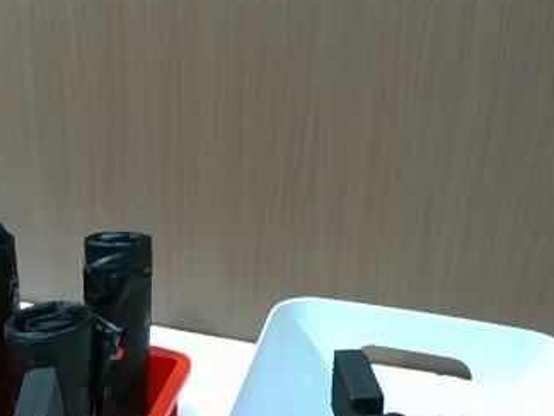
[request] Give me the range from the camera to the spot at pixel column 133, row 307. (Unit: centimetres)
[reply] approximately 44.4 centimetres
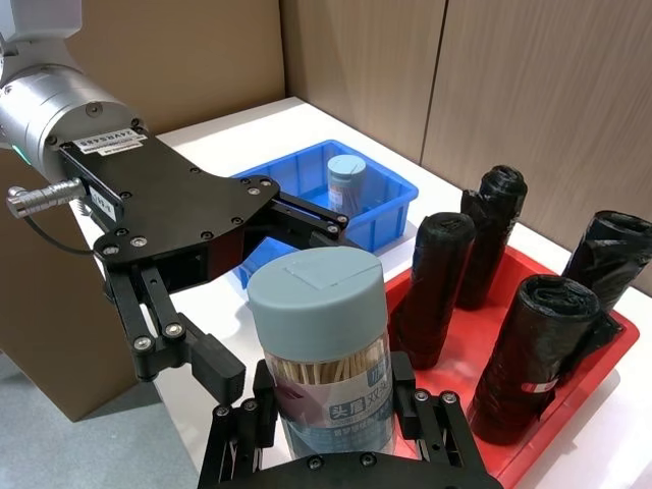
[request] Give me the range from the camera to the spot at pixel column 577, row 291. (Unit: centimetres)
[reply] approximately 25.3 centimetres
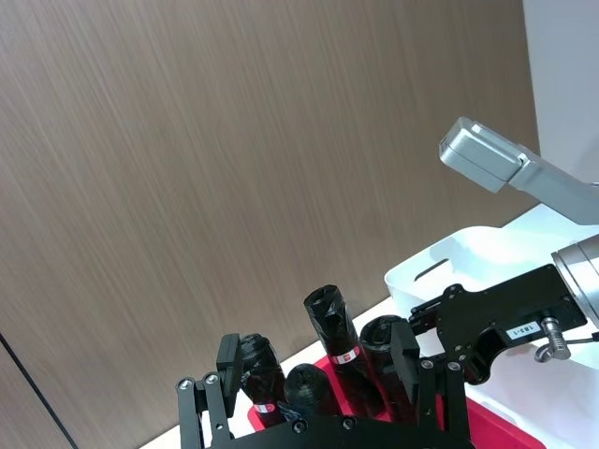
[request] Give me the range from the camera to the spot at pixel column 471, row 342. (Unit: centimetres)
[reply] approximately 26.4 centimetres
